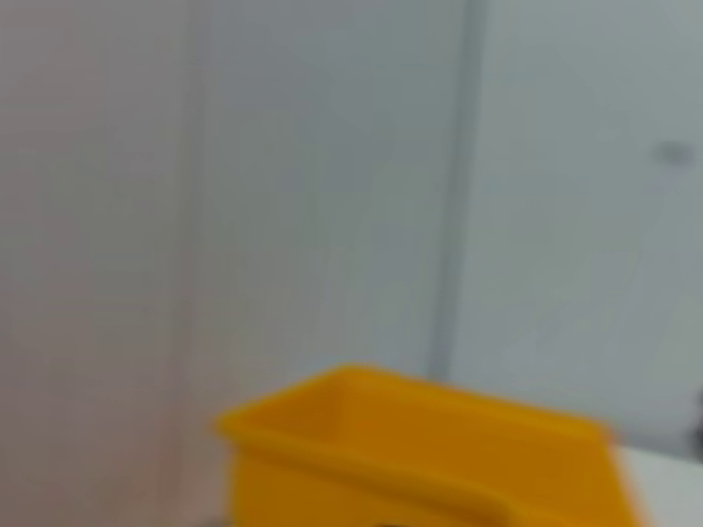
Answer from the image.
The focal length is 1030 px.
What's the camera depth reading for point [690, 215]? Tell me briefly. Estimated at 35.1in.
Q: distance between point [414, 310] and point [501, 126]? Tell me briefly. 7.7in or so.
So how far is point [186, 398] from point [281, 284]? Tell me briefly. Estimated: 4.9in.
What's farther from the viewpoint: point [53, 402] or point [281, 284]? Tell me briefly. That's point [281, 284].
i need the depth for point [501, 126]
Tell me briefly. Approximately 37.2in.
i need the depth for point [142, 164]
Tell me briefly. About 24.4in.
